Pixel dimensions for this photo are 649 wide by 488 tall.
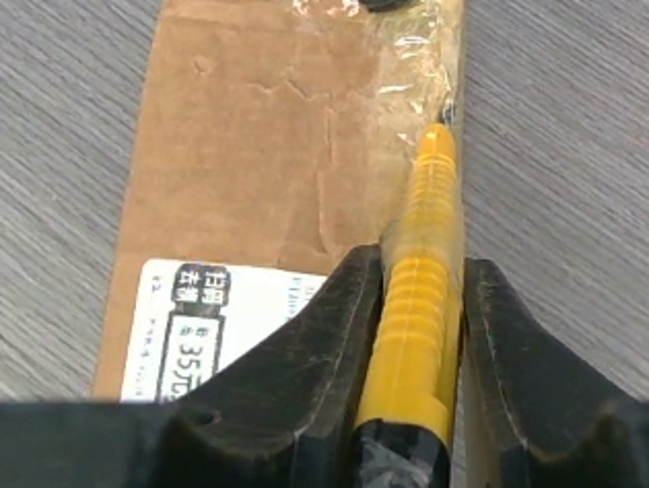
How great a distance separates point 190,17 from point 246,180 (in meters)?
0.042

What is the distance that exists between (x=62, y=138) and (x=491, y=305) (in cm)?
19.5

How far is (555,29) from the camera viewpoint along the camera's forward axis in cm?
25.4

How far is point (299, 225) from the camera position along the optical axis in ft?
0.586

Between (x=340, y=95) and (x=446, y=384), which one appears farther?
(x=340, y=95)

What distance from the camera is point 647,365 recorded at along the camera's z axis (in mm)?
237

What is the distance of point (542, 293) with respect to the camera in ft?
0.800

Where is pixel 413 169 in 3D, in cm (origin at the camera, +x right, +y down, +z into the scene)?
(1.8, -1.5, 16.0)

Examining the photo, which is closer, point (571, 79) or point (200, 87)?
point (200, 87)

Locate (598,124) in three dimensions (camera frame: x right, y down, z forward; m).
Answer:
(0.088, -0.038, 0.248)

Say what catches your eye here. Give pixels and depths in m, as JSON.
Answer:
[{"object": "yellow utility knife", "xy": [417, 248], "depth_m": 0.124}, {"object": "box", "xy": [250, 145], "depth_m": 0.184}, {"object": "white label", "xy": [196, 318], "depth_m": 0.179}]

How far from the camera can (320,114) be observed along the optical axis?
18.3 centimetres

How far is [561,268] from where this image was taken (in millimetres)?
244

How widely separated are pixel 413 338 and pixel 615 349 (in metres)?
0.158

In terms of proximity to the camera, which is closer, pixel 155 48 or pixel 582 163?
pixel 155 48

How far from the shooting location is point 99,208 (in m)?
0.266

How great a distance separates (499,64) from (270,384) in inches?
7.55

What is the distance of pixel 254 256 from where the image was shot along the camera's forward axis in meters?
0.179
